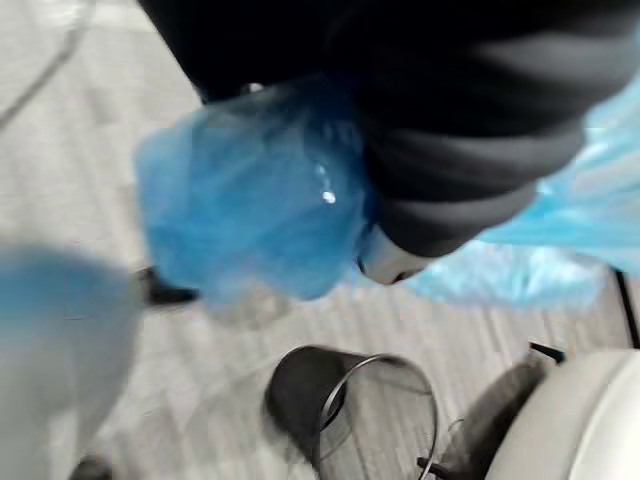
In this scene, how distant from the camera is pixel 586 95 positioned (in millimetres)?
44

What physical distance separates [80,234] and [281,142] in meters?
0.536

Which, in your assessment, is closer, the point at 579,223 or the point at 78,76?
the point at 579,223

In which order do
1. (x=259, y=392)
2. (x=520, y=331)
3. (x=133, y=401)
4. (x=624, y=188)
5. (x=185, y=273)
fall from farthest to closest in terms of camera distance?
(x=520, y=331), (x=259, y=392), (x=133, y=401), (x=185, y=273), (x=624, y=188)

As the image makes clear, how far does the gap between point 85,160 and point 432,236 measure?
24.06 inches

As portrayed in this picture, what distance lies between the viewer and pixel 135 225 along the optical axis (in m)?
0.517

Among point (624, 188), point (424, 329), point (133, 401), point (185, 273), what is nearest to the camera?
point (624, 188)

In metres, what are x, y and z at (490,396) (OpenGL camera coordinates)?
(0.538, -0.492, -1.003)

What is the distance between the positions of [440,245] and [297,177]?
4.4 centimetres

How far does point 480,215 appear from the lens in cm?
6.3

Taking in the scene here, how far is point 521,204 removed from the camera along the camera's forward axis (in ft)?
0.201

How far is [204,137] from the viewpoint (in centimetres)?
9.3

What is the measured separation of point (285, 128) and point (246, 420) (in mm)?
646

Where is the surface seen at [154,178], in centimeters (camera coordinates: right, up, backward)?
(-5.8, 2.3, -10.0)

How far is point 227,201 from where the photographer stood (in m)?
0.098

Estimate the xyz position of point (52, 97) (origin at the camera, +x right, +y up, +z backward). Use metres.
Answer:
(-0.443, 0.242, -0.478)

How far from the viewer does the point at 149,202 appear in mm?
104

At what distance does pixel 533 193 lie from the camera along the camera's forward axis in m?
0.060

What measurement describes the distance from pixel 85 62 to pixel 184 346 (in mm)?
517

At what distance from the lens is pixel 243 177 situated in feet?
0.308

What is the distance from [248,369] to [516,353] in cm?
100.1

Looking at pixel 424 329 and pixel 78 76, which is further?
pixel 424 329

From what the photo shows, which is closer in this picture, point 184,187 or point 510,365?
point 184,187
